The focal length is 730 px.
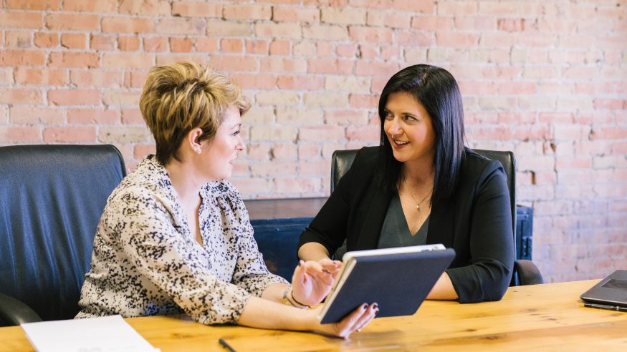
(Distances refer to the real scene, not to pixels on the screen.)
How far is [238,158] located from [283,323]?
167cm

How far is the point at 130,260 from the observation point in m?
1.58

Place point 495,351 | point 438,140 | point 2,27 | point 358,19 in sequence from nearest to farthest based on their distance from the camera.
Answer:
1. point 495,351
2. point 438,140
3. point 2,27
4. point 358,19

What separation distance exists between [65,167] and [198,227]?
514 millimetres

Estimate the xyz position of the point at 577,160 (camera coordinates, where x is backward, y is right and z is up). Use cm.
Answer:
(-363, 132, 8)

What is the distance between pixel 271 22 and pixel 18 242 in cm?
153

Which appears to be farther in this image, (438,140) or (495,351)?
(438,140)

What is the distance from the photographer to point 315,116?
3178mm

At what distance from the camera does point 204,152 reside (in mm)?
1663

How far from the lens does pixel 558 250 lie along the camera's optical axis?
12.0ft

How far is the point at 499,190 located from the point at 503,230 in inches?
4.7

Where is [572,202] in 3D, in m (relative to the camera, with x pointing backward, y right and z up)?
(-3.65, 1.31, -0.13)

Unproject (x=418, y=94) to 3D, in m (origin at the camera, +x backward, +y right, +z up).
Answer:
(-1.99, 0.29, 0.23)

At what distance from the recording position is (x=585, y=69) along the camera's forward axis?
3.61 metres

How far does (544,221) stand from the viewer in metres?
3.61

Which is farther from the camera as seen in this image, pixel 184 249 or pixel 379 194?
pixel 379 194

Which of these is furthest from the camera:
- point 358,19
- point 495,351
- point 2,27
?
point 358,19

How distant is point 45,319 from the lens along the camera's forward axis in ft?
6.44

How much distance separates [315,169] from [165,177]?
1606mm

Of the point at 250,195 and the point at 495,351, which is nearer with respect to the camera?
the point at 495,351

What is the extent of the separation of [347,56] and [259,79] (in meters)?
0.41

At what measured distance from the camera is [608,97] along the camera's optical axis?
366cm

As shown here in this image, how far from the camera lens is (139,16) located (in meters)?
2.89
